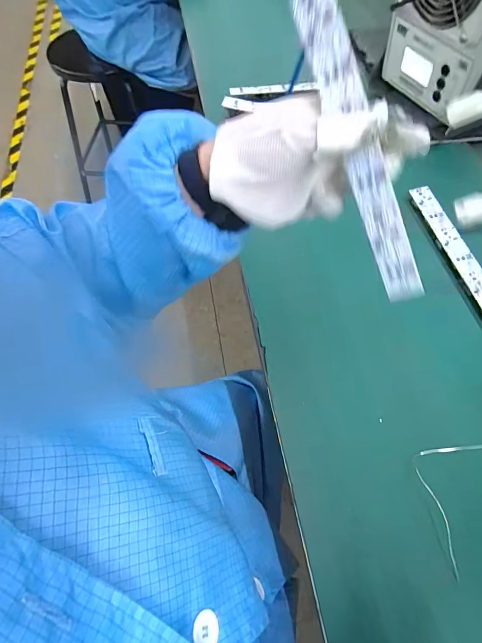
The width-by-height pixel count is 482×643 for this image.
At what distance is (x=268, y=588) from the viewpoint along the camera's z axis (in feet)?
0.972

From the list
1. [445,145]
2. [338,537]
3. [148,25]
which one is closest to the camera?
[338,537]

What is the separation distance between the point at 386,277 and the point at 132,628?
0.248m

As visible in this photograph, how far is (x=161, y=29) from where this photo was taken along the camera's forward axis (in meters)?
1.035

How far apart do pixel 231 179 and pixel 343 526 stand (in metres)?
0.315

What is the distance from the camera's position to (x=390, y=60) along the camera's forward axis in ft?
1.605

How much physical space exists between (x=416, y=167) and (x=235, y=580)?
0.550 m

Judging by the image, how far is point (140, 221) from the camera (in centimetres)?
28.1

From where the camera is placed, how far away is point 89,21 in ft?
3.358

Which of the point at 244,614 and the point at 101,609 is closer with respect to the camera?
the point at 101,609

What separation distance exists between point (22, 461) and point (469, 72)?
1.948ft

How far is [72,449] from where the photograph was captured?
189mm

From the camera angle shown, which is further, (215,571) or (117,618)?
(215,571)

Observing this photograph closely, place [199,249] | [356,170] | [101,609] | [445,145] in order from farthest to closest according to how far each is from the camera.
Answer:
[445,145] > [199,249] > [356,170] > [101,609]

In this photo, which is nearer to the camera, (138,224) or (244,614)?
(244,614)

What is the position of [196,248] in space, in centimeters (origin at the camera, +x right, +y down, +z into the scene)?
(-3.1, -5.4, 26.3)

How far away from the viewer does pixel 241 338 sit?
3.893ft

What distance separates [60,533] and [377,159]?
268 mm

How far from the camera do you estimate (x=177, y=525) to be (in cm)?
21.5

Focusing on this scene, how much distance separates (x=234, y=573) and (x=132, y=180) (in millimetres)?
277

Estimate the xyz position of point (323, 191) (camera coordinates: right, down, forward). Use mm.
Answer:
(57, -88, 236)

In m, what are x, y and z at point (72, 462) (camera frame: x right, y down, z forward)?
(-0.084, 0.072, 0.186)

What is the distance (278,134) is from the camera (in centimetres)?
20.7
